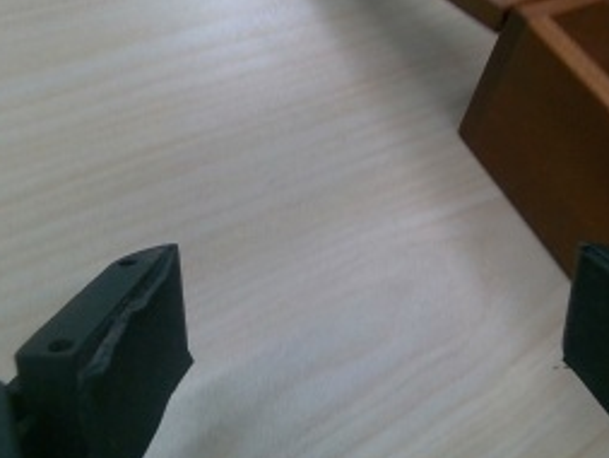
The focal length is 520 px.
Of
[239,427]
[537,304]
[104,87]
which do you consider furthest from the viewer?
[104,87]

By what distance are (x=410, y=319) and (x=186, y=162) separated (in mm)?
86

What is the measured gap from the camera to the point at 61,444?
0.064 metres

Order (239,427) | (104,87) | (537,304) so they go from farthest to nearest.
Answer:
(104,87), (537,304), (239,427)

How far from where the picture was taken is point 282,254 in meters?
0.156

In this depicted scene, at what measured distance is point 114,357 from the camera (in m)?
0.070

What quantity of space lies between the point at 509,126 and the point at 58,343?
0.138 meters

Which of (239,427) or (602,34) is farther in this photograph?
(602,34)

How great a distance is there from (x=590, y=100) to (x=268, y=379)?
0.353 ft

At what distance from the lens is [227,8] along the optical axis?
0.692 feet

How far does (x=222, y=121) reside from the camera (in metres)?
0.181

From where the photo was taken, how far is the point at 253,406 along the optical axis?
0.133 meters

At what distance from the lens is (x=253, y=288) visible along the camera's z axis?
150 millimetres

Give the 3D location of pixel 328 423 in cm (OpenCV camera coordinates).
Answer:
(0.6, 4.9, 13.1)

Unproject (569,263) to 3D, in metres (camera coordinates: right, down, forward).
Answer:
(0.080, 0.011, 0.153)

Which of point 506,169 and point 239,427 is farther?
point 506,169

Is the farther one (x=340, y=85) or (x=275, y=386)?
(x=340, y=85)

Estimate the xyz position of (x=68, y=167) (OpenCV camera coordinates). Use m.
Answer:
(-0.074, -0.019, 0.168)

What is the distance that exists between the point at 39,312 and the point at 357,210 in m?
0.095

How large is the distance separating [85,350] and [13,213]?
11.2cm

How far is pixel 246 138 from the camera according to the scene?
0.583 ft

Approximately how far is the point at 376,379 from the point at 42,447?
0.090 m

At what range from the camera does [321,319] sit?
14.6 cm
